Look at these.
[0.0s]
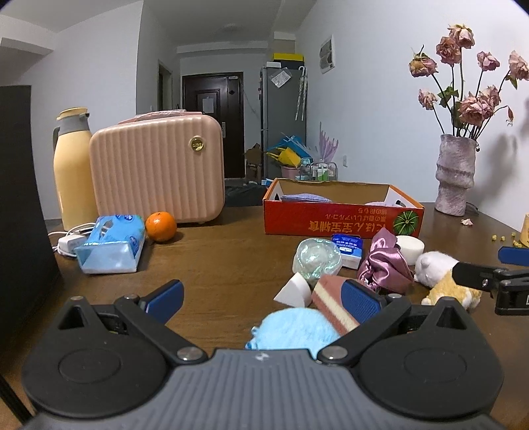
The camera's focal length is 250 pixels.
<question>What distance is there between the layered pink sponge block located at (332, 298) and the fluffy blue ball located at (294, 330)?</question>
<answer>0.048 meters</answer>
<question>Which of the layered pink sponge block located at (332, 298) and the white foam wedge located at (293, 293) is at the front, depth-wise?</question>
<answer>the layered pink sponge block</answer>
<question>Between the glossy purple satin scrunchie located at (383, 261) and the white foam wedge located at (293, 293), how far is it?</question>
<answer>0.128 meters</answer>
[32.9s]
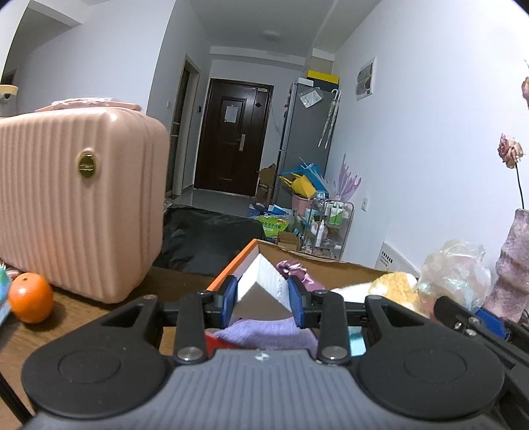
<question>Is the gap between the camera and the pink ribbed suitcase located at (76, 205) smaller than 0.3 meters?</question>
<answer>yep</answer>
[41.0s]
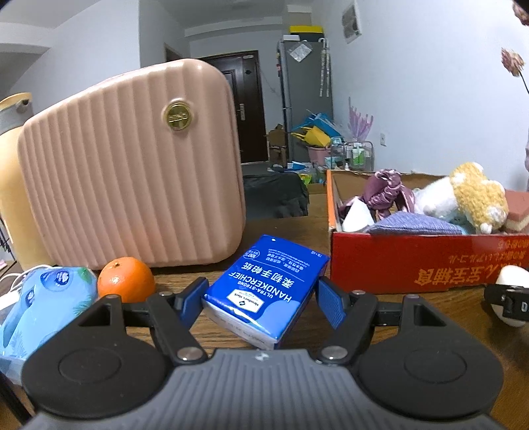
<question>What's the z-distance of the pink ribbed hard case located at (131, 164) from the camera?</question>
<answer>0.225 meters</answer>
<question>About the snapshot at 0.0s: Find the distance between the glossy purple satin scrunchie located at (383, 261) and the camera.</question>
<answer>0.295 meters</answer>
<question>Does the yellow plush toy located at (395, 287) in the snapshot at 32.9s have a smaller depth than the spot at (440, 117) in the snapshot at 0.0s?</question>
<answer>yep</answer>
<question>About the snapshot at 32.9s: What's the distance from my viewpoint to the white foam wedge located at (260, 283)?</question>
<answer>0.121 meters</answer>
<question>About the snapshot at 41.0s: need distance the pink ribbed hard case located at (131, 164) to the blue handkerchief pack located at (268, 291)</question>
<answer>0.192 meters</answer>
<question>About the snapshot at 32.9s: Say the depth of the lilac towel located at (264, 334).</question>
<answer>0.183 meters</answer>
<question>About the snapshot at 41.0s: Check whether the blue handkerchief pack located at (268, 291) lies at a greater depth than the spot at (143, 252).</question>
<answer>nope</answer>
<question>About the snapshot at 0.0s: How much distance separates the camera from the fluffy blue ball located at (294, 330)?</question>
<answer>0.204 meters</answer>
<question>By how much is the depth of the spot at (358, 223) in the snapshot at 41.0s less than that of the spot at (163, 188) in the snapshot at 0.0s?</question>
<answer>0.221 meters</answer>
